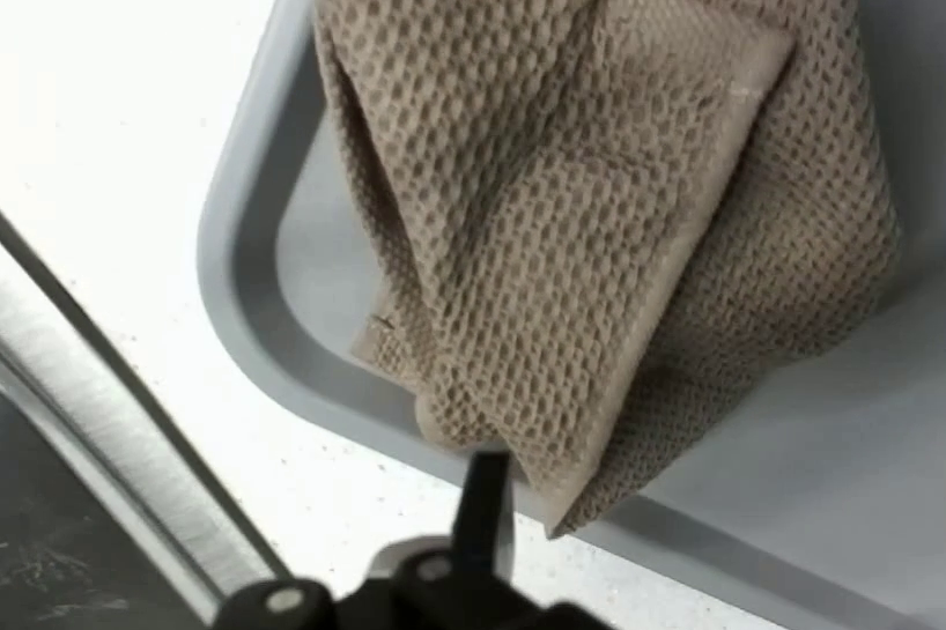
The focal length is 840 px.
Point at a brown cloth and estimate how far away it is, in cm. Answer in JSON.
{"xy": [596, 234], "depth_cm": 22.0}
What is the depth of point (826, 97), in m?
0.20
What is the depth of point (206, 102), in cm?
25.8
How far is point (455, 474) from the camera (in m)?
0.30
